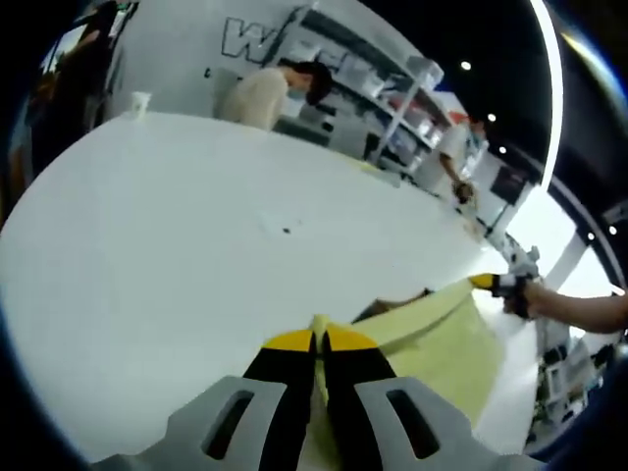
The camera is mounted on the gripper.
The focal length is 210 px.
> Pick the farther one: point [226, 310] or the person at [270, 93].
That's the person at [270, 93].
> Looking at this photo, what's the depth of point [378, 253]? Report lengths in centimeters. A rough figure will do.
It's roughly 36 centimeters from the lens.
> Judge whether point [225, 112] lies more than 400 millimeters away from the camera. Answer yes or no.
yes
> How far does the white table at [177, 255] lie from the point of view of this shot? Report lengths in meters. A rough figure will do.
Roughly 0.18 meters.
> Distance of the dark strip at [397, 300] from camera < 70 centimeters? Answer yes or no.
yes
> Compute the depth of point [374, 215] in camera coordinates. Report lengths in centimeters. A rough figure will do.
Maybe 50 centimeters.
